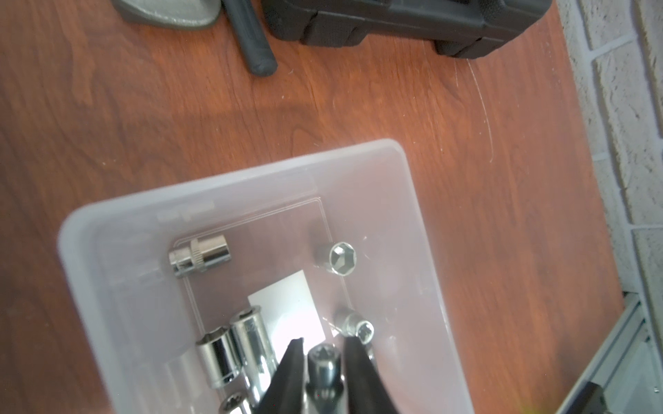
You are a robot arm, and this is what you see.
the white square near (287, 304) axial distance ahead of gripper: 0.040 metres
the white square near (287, 304) side relative to gripper (left/right): Left
